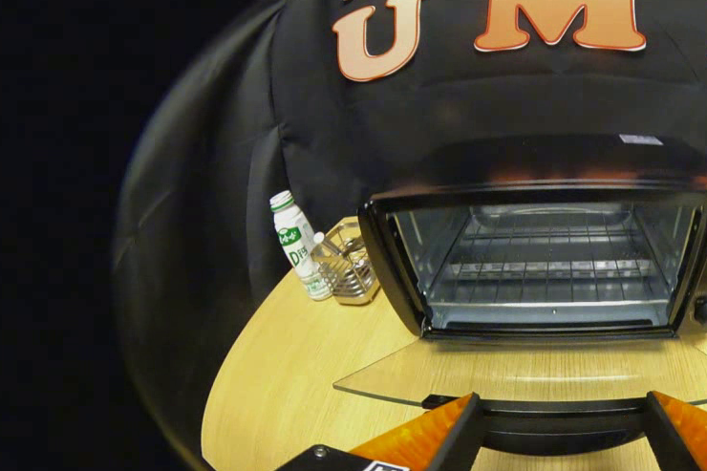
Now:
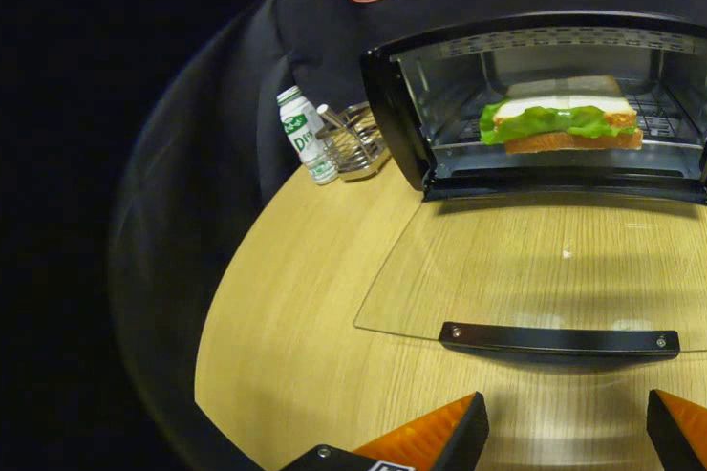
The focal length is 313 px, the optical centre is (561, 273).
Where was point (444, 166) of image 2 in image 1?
[440, 317]
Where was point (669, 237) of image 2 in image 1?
[639, 367]
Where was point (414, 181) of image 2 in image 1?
[411, 325]
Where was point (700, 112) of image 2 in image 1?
[667, 263]
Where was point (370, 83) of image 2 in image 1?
[366, 229]
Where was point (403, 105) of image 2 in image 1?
[401, 262]
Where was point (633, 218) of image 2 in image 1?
[609, 359]
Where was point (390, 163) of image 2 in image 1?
[382, 294]
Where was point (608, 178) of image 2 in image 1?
[585, 329]
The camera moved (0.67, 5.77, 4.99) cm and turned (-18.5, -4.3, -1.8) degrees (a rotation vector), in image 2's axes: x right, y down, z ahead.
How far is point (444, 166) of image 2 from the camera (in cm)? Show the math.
Same point in image 1: (440, 317)
Lens distortion: too large to triangulate
Depth ≈ 25.8 cm
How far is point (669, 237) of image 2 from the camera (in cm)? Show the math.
Same point in image 1: (639, 367)
Lens distortion: too large to triangulate
Depth ≈ 25.6 cm
